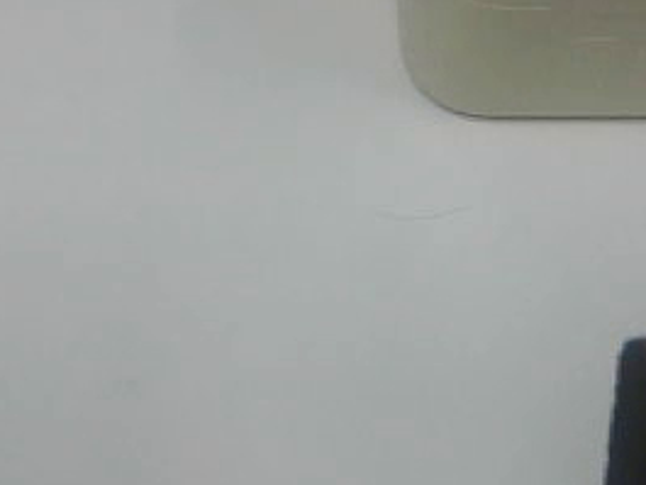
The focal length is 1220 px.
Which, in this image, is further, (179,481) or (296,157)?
(296,157)

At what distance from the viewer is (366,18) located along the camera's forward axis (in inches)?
19.50

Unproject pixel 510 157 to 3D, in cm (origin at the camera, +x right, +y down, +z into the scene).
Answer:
(6.9, -3.2, 45.6)

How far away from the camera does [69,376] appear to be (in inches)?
15.63

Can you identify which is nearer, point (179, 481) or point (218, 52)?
point (179, 481)

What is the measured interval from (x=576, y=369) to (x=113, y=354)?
0.491 feet

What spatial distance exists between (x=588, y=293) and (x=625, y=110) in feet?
0.25

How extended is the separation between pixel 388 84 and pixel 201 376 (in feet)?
0.48

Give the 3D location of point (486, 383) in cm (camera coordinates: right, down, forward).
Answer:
(5.2, 4.4, 40.2)

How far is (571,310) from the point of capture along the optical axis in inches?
16.50

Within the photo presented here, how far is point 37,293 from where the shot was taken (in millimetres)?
414

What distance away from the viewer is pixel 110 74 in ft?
1.55

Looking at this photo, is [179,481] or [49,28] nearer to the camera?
[179,481]

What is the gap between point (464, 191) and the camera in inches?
17.57

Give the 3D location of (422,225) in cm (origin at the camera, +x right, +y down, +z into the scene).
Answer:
(3.5, -0.6, 43.7)

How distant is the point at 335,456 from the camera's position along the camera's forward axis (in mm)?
386

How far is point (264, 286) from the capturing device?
1.376 ft

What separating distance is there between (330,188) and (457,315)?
0.07 m

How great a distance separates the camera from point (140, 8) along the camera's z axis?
19.43 inches

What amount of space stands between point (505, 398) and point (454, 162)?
96 mm
